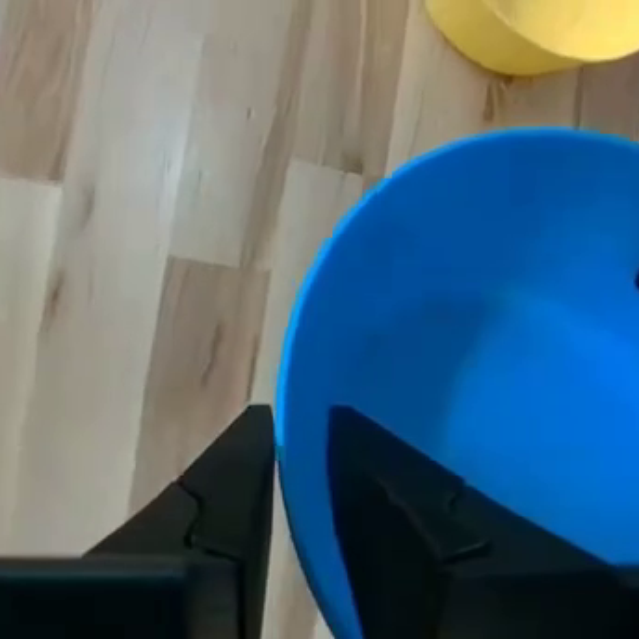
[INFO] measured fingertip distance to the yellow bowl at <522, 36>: 0.205 m
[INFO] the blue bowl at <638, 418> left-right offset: 0.081 m to the right
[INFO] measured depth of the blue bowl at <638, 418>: 0.139 m
